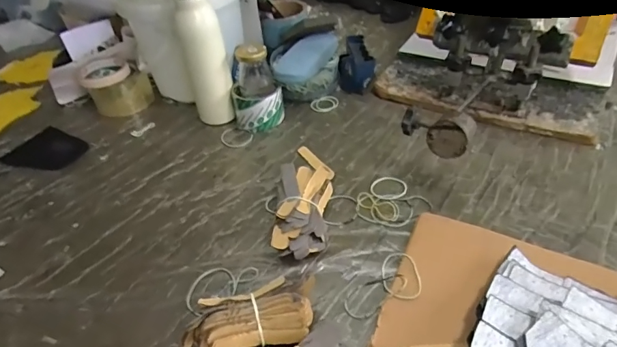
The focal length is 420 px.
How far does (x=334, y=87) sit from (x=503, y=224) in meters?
0.385

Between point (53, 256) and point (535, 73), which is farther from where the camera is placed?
point (535, 73)

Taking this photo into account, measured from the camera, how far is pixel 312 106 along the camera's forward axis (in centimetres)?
73.3

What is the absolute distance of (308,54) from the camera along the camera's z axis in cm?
69.4

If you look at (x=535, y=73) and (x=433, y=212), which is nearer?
(x=433, y=212)

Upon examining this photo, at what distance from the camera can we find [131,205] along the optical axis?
0.582m

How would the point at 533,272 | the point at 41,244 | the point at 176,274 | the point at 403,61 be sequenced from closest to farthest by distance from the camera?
the point at 533,272
the point at 176,274
the point at 41,244
the point at 403,61

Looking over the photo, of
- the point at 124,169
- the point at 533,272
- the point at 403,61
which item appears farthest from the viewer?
the point at 403,61

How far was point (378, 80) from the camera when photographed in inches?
29.45

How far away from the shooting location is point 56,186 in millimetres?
626

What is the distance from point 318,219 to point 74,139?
472 millimetres

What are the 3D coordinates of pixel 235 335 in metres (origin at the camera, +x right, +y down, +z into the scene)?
(-0.066, 0.145, 0.382)

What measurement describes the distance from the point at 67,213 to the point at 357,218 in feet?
1.294

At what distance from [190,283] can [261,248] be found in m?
0.090

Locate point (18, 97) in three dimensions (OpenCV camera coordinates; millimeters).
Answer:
(-563, -148, 823)

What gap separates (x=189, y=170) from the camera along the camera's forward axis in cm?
63.1

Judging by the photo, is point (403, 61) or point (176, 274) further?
point (403, 61)

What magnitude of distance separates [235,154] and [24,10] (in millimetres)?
832

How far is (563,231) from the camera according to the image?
48.6 cm

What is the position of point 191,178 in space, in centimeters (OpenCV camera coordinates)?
(-17.1, 0.7, 61.8)

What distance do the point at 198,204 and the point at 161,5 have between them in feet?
1.023

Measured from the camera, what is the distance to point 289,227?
477 mm

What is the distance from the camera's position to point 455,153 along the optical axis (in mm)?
498
